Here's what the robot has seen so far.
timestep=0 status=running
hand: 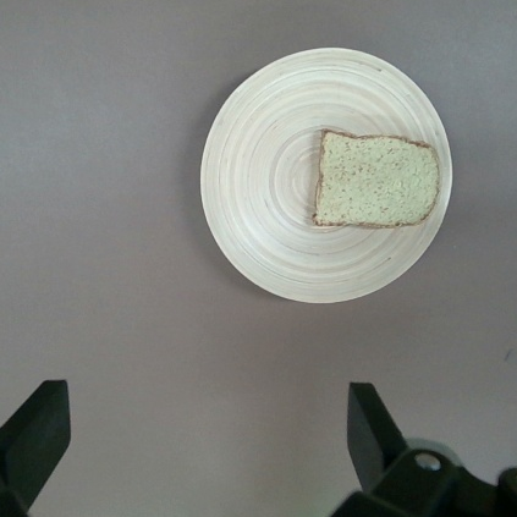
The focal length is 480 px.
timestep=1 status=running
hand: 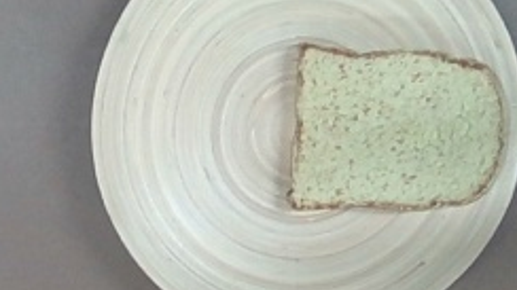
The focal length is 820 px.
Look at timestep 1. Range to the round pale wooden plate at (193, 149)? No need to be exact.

0.59 m

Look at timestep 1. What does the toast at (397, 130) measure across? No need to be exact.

0.14 m

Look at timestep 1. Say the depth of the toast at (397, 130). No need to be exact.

0.57 m

